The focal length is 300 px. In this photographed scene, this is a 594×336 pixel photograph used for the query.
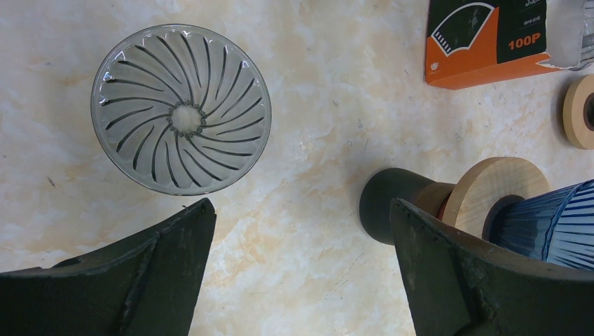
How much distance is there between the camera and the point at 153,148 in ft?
0.690

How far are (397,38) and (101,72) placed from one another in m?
0.308

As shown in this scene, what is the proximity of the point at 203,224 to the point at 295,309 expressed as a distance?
237 mm

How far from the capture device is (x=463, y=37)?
0.325 m

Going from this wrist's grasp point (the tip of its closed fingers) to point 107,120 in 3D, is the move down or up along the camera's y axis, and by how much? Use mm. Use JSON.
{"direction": "up", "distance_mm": 48}

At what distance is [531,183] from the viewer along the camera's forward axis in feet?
0.785

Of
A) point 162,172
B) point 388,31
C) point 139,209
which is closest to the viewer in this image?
point 162,172

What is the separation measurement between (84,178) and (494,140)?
495mm

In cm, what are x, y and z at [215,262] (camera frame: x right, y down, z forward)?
(-8.4, 9.1, 29.1)

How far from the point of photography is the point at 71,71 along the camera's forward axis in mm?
238

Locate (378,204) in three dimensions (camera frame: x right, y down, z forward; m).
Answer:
(0.082, 0.039, 0.326)

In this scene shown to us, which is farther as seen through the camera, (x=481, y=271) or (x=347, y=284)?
(x=347, y=284)

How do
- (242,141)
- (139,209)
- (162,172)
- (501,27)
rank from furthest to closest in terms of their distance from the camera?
(501,27) → (139,209) → (242,141) → (162,172)

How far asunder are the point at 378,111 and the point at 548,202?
19.9cm

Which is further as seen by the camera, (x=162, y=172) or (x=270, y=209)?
(x=270, y=209)

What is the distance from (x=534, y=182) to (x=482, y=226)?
6.5cm

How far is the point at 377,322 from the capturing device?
14.63 inches

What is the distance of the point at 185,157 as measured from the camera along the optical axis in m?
0.228

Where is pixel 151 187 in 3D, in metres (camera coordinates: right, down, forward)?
(-0.094, 0.012, 0.189)

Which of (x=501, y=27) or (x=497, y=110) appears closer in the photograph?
(x=501, y=27)

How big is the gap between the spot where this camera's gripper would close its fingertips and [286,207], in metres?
0.169

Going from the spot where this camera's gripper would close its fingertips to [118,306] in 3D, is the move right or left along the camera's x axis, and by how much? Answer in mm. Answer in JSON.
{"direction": "left", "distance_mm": 44}

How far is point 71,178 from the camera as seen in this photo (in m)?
0.243

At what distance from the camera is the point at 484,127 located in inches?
16.59

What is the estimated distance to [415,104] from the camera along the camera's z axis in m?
0.372

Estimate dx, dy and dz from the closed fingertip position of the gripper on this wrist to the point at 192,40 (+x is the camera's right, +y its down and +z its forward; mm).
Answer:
(-73, -103, 50)

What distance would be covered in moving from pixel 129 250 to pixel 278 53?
259mm
